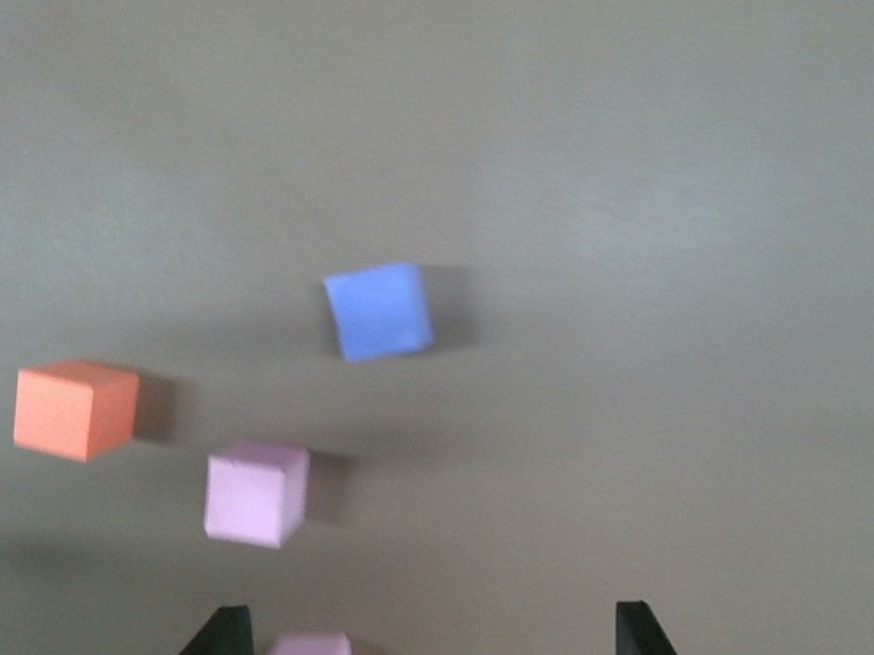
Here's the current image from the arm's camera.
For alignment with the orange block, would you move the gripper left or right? From what I can see, left.
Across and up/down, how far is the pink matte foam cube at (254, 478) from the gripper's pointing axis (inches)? Go 6.1 inches left and 1.8 inches down.
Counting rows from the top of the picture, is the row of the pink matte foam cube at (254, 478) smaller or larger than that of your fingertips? The row number is smaller for the pink matte foam cube at (254, 478).
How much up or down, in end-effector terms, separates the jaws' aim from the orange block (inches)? You need 0.3 inches up.
